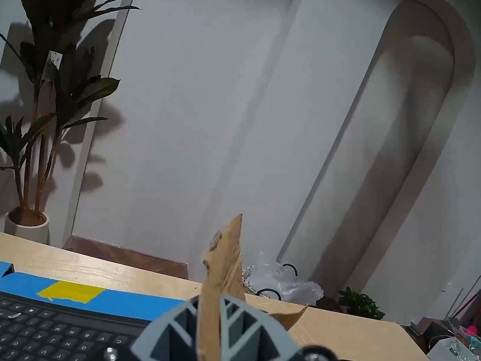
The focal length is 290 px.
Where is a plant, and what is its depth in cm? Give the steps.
Location: (359, 306)
Endpoints: (339, 296), (383, 315)
Apparent size = sqrt((383 - 339)**2 + (315 - 296)**2) = 48 px
True size ~ 33.5 cm
Depth = focal length * true size / apparent size = 290 * 33.5 / 48 = 202.4 cm
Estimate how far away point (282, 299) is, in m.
1.376
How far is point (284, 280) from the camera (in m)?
1.482
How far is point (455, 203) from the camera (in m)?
1.954
